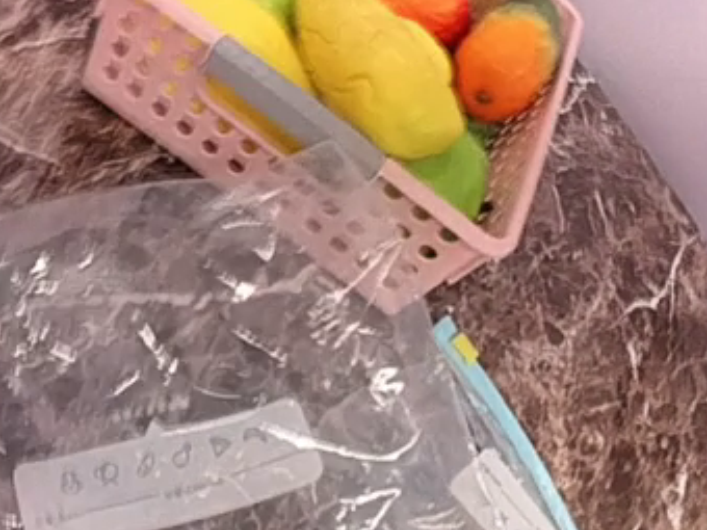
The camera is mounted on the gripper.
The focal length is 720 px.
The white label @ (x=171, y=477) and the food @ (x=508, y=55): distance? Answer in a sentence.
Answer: A straight line from the white label @ (x=171, y=477) to the food @ (x=508, y=55) would be 26.9 centimeters long.
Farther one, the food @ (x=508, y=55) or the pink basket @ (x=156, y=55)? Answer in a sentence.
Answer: Ranking the food @ (x=508, y=55) and the pink basket @ (x=156, y=55) by depth, the farther comes out as the food.
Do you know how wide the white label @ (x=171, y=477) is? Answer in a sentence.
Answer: The breadth of the white label @ (x=171, y=477) is about 3.9 centimeters.
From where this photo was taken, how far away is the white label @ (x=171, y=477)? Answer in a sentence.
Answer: Relative to the camera, the white label @ (x=171, y=477) sits at a depth of 26.2 centimeters.
